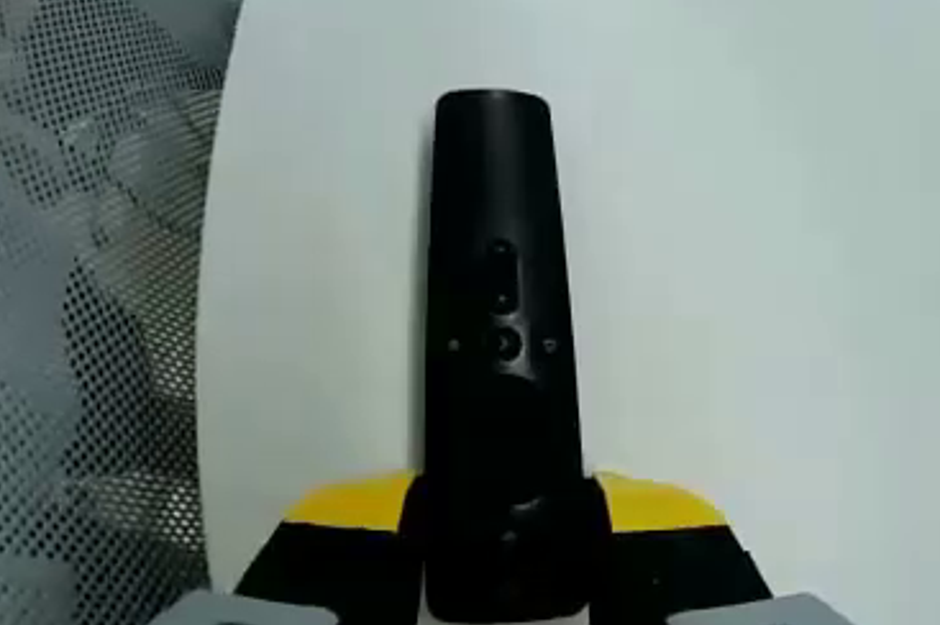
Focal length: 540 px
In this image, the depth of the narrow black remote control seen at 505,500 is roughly 11 centimetres.
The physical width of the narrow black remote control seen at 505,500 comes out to 4 centimetres.
